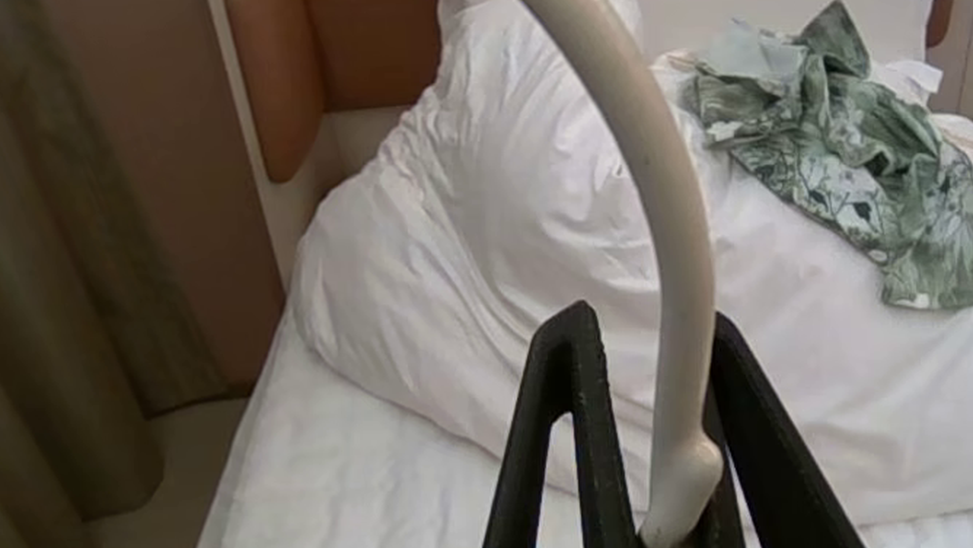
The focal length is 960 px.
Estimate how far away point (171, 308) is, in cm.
208.5
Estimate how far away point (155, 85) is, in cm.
179.4
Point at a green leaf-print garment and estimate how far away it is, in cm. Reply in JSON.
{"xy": [854, 146], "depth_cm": 96.8}
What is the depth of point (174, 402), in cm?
223.9
